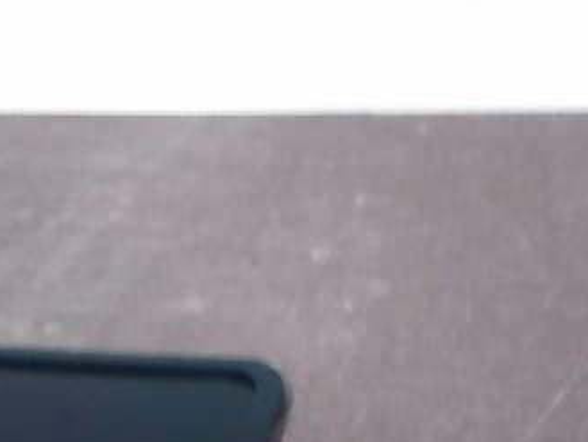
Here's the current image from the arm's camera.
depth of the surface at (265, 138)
around 68.5 centimeters
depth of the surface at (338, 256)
around 48.2 centimeters
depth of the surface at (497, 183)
around 57.0 centimeters
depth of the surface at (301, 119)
around 72.6 centimeters
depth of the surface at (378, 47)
around 70.8 centimeters
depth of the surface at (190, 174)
around 62.0 centimeters
